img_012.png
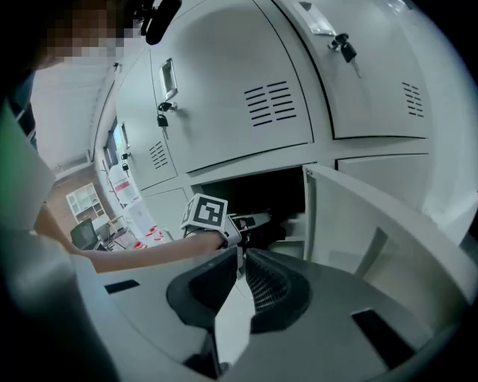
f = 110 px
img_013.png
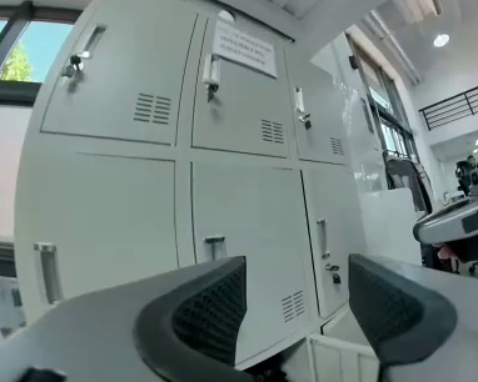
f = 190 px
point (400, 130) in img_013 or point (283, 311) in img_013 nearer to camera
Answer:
point (283, 311) in img_013
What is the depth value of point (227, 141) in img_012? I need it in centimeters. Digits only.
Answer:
18.7
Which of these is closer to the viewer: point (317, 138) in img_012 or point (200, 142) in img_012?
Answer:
point (317, 138) in img_012
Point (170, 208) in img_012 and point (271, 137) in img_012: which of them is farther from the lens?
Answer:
point (170, 208) in img_012
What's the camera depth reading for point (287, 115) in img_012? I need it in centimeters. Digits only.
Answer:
14.3
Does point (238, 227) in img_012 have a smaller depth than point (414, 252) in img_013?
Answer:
Yep.
